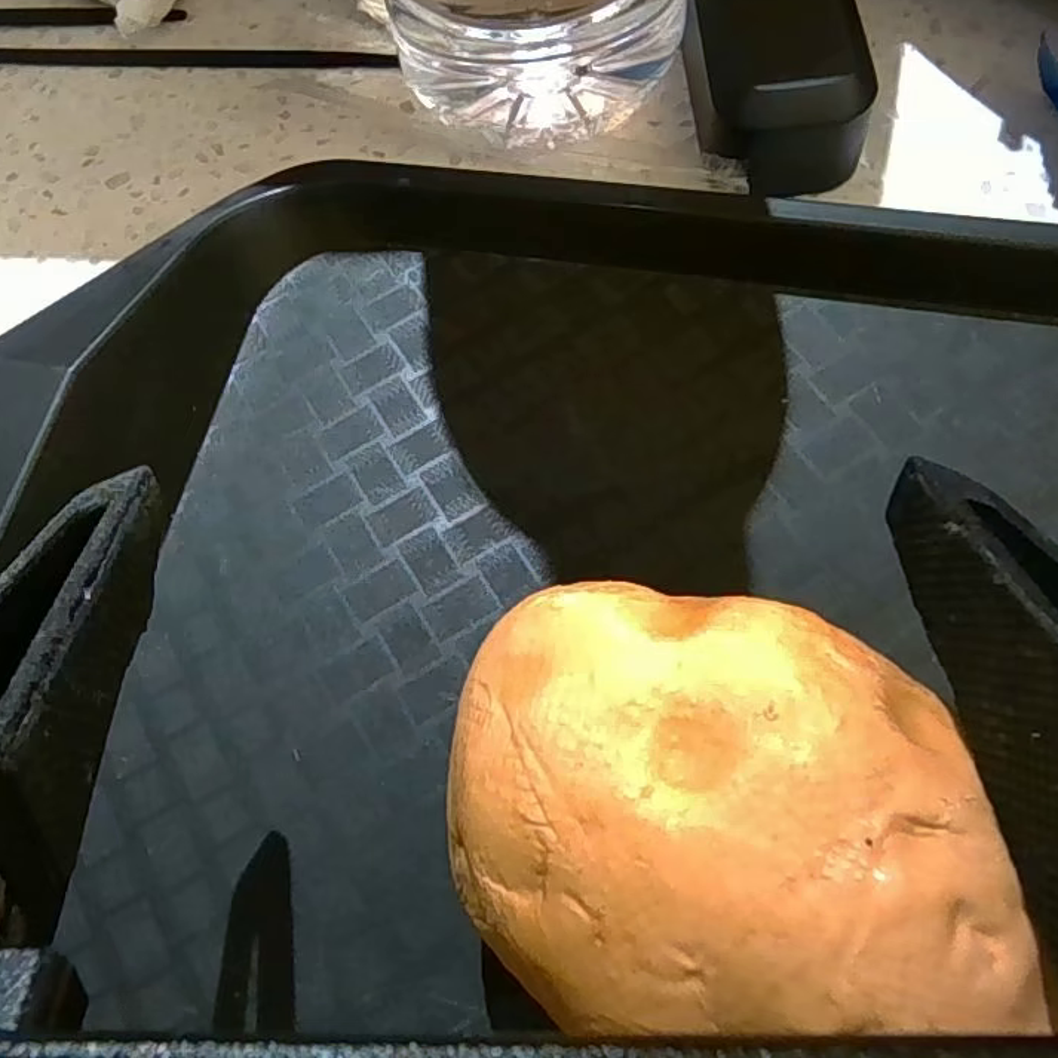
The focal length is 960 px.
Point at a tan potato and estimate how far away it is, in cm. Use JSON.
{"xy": [732, 867], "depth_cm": 10.2}
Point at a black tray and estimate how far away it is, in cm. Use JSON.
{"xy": [580, 380], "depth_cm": 19.5}
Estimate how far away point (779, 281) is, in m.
0.196
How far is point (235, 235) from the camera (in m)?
0.210
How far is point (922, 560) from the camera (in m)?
0.114
